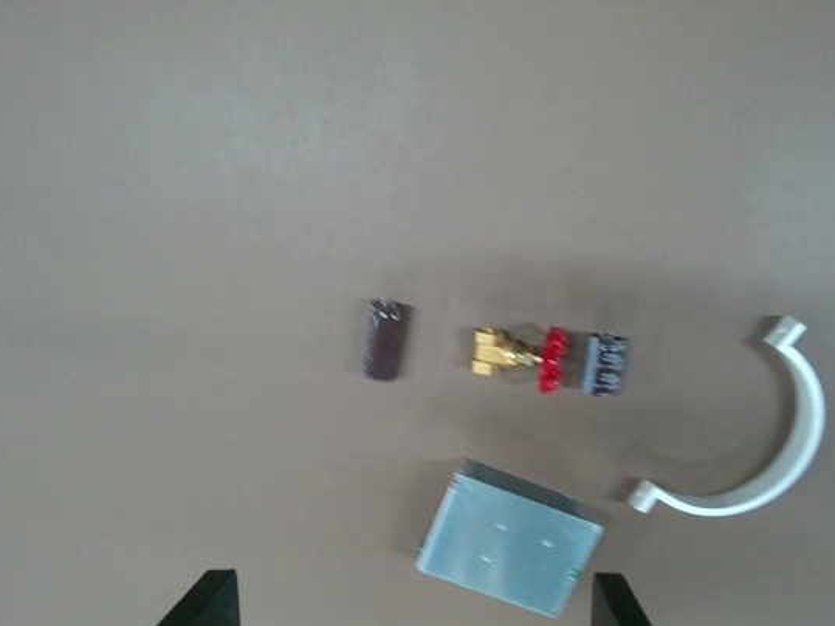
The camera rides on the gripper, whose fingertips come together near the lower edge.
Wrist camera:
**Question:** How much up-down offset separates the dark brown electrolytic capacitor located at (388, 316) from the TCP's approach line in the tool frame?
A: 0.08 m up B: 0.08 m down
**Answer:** A

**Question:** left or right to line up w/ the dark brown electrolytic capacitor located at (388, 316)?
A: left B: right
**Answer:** A

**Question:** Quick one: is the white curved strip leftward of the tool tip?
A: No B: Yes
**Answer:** A

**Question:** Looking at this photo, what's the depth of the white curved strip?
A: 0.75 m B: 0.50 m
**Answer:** B

